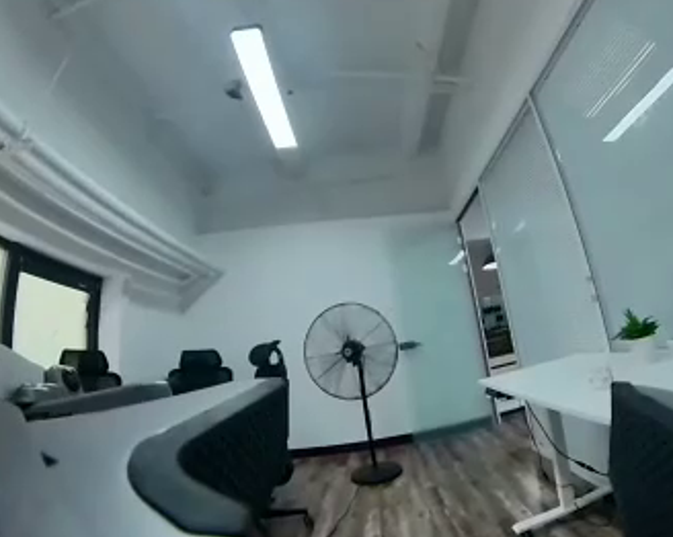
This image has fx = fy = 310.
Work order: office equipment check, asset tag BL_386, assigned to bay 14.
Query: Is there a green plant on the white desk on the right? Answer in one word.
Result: Yes
Query: What's the depth of the spot at column 171, row 302 in this frame?
Result: approx. 11.0 feet
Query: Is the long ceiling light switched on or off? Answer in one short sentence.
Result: The ceiling light is switched on.
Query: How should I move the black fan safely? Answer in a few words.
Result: Unplug it, then hold the pole.
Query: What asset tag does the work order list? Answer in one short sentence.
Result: The asset tag listed is BL_386.
Query: What distance separates the spot at column 175, row 277 from the camera?
Result: approx. 11.3 feet
Query: How much more distant from the viewpoint is the standing fan at column 351, row 353 than the spot at column 464, row 470?
Result: approx. 1.9 feet
